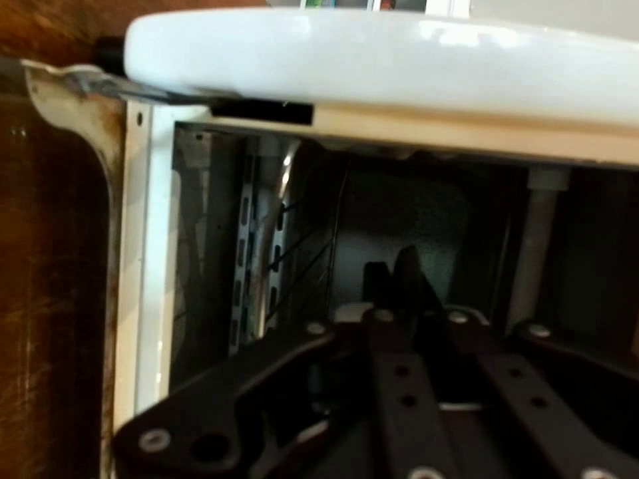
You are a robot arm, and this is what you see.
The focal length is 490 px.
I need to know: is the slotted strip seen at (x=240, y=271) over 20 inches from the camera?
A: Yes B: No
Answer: B
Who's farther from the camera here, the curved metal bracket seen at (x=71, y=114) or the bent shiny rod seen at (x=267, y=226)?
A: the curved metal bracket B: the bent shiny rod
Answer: B
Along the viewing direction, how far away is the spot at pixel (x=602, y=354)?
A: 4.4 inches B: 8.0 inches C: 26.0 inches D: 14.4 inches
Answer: A
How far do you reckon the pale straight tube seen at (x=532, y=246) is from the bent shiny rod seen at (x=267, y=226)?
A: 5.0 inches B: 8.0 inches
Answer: A
